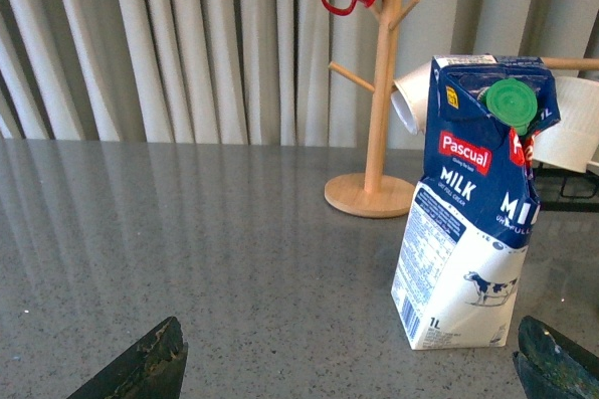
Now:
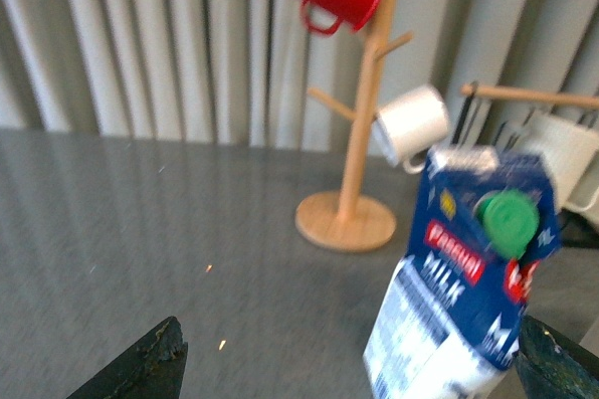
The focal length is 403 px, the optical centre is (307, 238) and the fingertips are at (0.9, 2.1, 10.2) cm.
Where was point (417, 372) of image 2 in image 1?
[438, 276]
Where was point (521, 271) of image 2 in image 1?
[524, 140]
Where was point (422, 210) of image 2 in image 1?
[433, 119]
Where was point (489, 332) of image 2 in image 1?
[501, 208]
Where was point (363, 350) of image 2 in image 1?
[390, 287]
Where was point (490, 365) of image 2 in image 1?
[505, 241]
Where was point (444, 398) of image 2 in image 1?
[466, 293]
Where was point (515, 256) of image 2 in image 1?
[518, 130]
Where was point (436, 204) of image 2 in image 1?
[444, 104]
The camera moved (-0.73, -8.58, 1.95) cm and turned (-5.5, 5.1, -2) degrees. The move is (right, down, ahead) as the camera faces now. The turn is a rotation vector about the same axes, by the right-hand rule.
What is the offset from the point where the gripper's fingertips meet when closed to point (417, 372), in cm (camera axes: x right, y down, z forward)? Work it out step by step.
Match in image 1: (438, 276)
Lens distortion: small
Without the rotation = (438, 276) rotated by (5.5, -5.1, 2) degrees = (398, 241)
Shift in y = 241 - 372 = -131 px
Pixels from centre = 241 - 238 = 3 px
Depth = (focal length * move down - pixels from centre * move ahead) / shift = (403 * (-8.58) - 3 * 1.95) / (-131) = (-3457.74 - 5.85) / (-131) = -3463.59 / (-131) = 26.4 cm
Right of the camera = (x - centre x) * depth / focal length = (417 - 307) * 26.4 / 403 = 7.2 cm
Down from the camera = (y - centre y) * depth / focal length = (372 - 238) * 26.4 / 403 = 8.8 cm
Offset = (right, down, depth) - fingertips = (7.2, 8.8, 26.4) - (0.9, 2.1, 10.2) = (6.3, 6.7, 16.2) cm
Between the fingers? no
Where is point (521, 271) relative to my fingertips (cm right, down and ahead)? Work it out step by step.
Match in image 1: (524, 140)
Lens distortion: small
Without the rotation = (524, 140) rotated by (5.5, -5.1, 2) degrees = (489, 110)
Shift in y = 110 - 271 = -161 px
Pixels from centre = 110 - 238 = -128 px
Depth = (focal length * move down - pixels from centre * move ahead) / shift = (403 * (-8.58) - (-128) * 1.95) / (-161) = (-3457.74 - (-249.6)) / (-161) = -3208.14 / (-161) = 19.9 cm
Right of the camera = (x - centre x) * depth / focal length = (521 - 307) * 19.9 / 403 = 10.6 cm
Down from the camera = (y - centre y) * depth / focal length = (271 - 238) * 19.9 / 403 = 1.6 cm
Offset = (right, down, depth) - fingertips = (10.6, 1.6, 19.9) - (0.9, 2.1, 10.2) = (9.7, -0.5, 9.7) cm
Between the fingers? no
